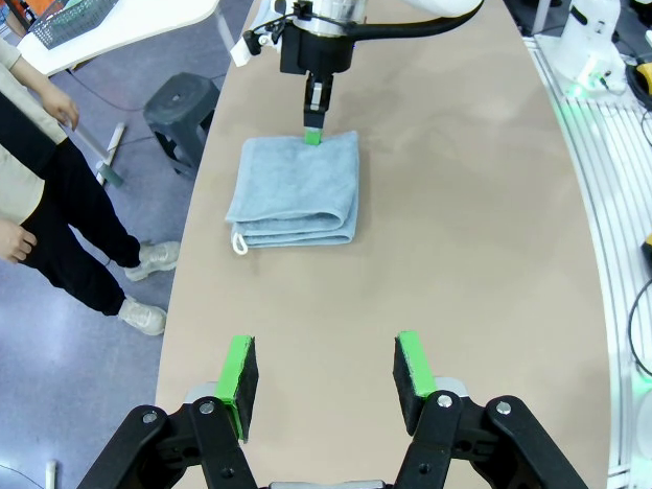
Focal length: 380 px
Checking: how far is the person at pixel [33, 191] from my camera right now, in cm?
About 74.4 cm.
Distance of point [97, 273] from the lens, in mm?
About 1104 mm.
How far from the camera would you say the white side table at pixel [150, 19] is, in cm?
About 87.1 cm.
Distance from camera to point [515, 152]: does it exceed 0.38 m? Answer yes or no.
Yes.
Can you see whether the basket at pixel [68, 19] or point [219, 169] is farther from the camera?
The basket at pixel [68, 19].
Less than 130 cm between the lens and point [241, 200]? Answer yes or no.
Yes.
